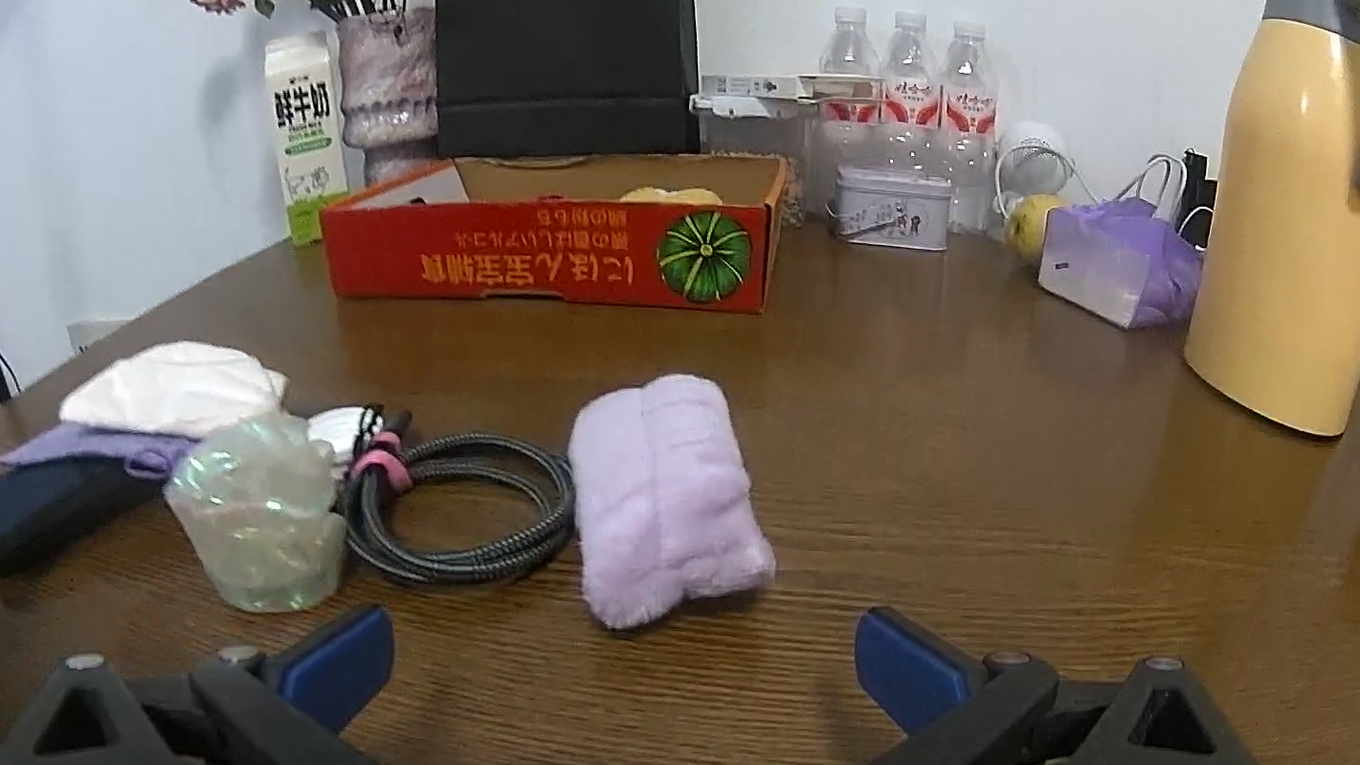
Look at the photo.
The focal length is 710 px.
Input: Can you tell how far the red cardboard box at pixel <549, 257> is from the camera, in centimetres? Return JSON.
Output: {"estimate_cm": 45.2}
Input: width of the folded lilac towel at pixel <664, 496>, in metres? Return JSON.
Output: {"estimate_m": 0.052}
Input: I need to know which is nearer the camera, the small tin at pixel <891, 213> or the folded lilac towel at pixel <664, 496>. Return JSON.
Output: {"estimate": "folded lilac towel"}
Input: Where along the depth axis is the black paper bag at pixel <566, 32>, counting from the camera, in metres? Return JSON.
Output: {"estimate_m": 0.587}
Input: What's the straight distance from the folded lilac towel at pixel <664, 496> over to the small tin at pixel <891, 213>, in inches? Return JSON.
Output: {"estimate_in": 19.4}
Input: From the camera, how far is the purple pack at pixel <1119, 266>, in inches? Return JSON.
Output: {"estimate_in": 16.5}
